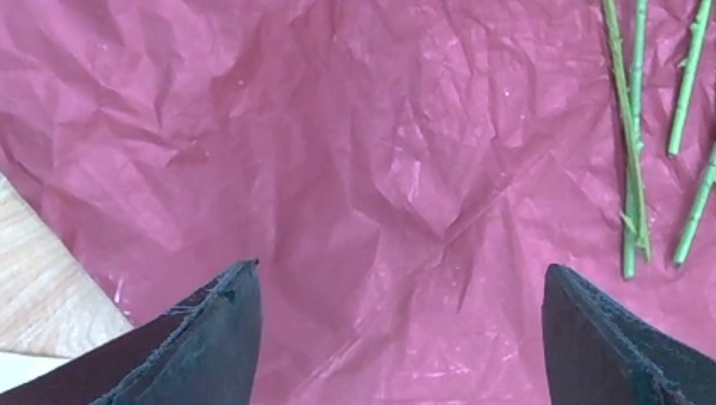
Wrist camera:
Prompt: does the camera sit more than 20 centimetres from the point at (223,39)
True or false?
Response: True

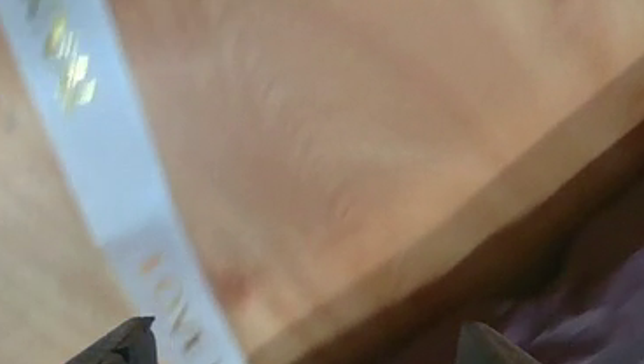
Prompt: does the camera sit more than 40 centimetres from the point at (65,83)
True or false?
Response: False

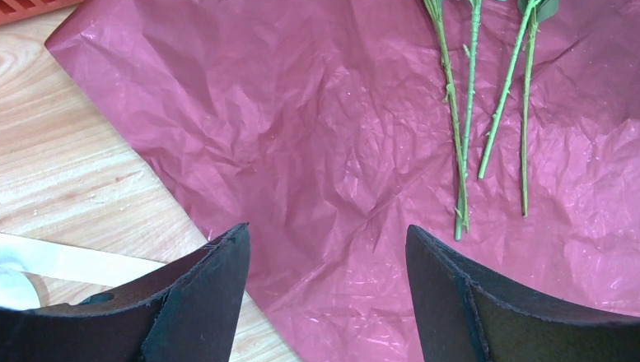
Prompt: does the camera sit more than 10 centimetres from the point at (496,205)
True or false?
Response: True

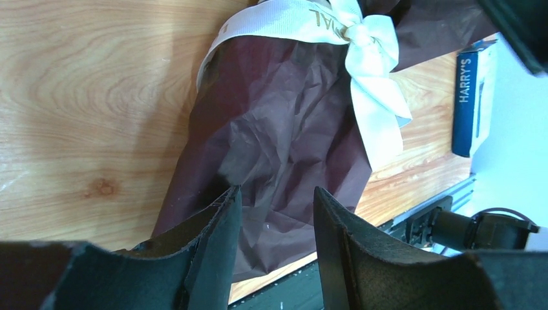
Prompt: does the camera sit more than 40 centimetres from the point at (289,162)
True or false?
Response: False

